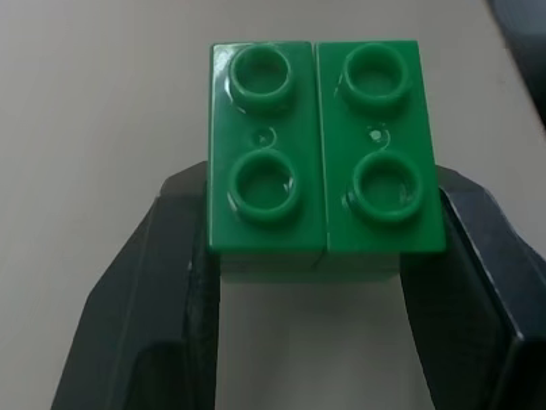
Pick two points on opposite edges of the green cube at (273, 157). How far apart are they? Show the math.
Physical size ≈ 1.6 cm
Edge pixels: (209, 160), (319, 156)
Apparent size = √((319 − 209)² + (160 − 156)²) = 110 px
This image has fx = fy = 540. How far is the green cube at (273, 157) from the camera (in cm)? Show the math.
Depth = focal length × physical size ÷ apparent size = 540 × 1.6 ÷ 110 = 7.9 cm
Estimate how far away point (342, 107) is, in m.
0.08
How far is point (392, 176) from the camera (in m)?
0.08
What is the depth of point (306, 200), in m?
0.07
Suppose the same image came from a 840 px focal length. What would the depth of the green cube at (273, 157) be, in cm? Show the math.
Depth = focal length × physical size ÷ apparent size = 840 × 1.6 ÷ 110 = 12.2 cm
